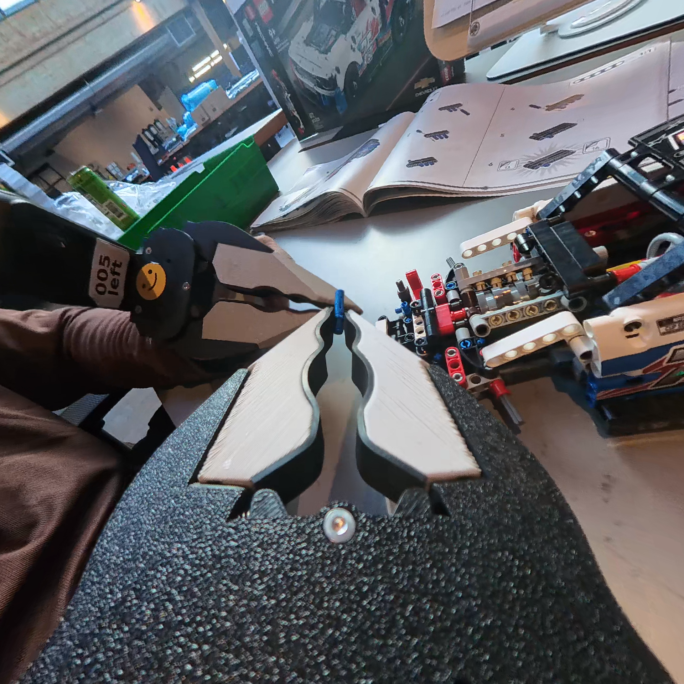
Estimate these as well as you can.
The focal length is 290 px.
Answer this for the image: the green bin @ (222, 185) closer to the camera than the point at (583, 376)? No.
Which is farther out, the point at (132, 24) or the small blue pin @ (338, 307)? As for the point at (132, 24) and the small blue pin @ (338, 307), the farther away is the point at (132, 24).
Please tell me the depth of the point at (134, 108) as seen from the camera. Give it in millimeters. From the viewpoint of this photo, the point at (134, 108) is 4938 millimeters away.
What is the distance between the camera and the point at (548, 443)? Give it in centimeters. From the lens, the point at (548, 443) is about 13.5 centimeters away.
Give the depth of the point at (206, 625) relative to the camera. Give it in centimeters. From where the picture was taken, the point at (206, 625) is about 4.1 centimeters away.
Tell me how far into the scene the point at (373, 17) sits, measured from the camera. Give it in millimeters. The point at (373, 17) lies at roughly 465 millimeters from the camera.
